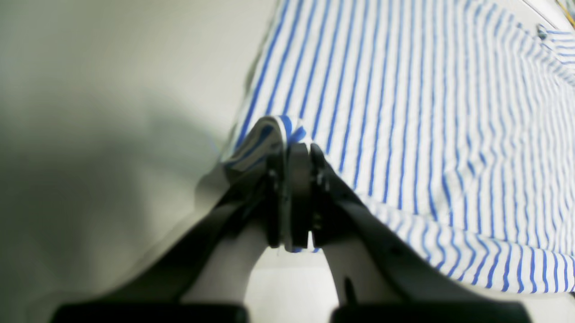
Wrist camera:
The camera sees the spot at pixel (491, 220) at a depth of 11.0 inches.
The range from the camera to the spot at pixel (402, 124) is 11.0 inches.
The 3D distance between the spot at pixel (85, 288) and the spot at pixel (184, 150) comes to 4.6 inches.
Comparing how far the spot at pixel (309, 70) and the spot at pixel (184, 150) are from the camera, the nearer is the spot at pixel (184, 150).
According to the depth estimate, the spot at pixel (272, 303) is 7.6 inches from the camera.
